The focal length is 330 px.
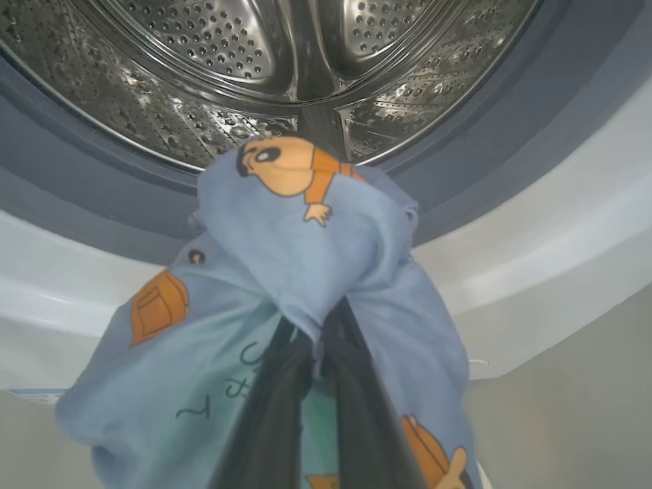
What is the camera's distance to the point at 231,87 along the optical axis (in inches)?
18.37

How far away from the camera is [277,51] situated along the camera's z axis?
0.45 m

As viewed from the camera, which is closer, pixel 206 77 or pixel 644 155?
pixel 644 155

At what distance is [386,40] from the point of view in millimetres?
449

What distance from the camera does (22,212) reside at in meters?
0.16

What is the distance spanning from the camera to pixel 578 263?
0.23 metres

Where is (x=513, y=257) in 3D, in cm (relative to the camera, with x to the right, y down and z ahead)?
(13.8, 1.0, 24.2)

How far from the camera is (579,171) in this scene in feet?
0.62

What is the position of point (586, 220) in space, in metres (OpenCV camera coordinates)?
(0.171, -0.016, 0.215)

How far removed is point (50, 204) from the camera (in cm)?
16.3

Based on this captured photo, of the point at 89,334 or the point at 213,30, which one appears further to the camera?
the point at 213,30

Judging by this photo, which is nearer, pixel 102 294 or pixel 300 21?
pixel 102 294

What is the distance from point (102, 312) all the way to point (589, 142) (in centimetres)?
31.5

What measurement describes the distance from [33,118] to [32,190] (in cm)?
4.0

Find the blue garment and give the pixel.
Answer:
(301, 237)

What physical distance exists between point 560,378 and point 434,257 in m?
0.42

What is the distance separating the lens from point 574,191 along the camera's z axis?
201mm

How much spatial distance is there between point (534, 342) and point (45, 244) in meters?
0.46
